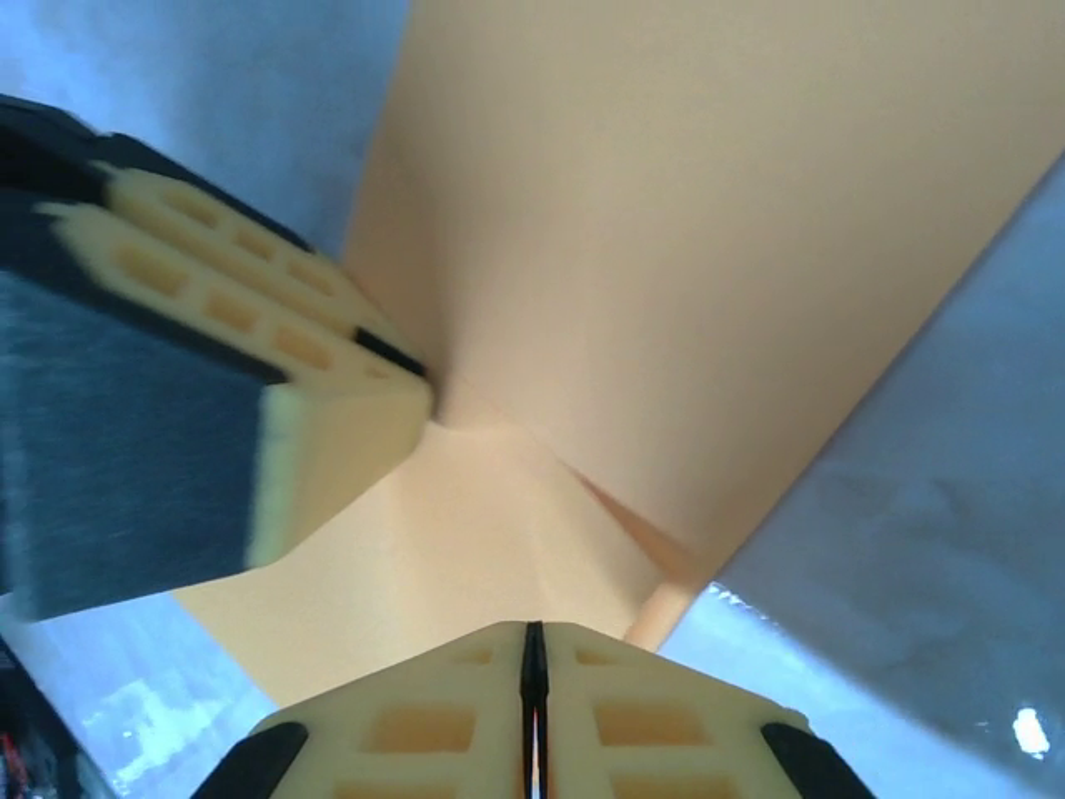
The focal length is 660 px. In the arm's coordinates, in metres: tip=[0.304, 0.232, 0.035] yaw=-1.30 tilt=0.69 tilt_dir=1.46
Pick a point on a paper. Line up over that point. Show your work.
Paper: pixel (699, 250)
Where the gripper would land: (627, 585)
Gap right in the image ≈ 0.011 m
Gap up in the image ≈ 0.056 m
Image right, in the arm's axes = (cos(yaw), sin(yaw)) = (cos(-1.30), sin(-1.30)) = (0.267, -0.964)
Image up, in the arm's axes = (-sin(yaw), cos(yaw)) = (0.964, 0.267)
Move = gap right × image right + gap up × image up = 0.011 × (0.267, -0.964) + 0.056 × (0.964, 0.267) = (0.057, 0.004) m
New position = tip + move = (0.304, 0.232) + (0.057, 0.004) = (0.361, 0.236) m
Distance to move = √(0.057² + 0.004²) = 0.057 m
Already lined up (within 0.02 m)? 0.057 ≥ 0.02, so no
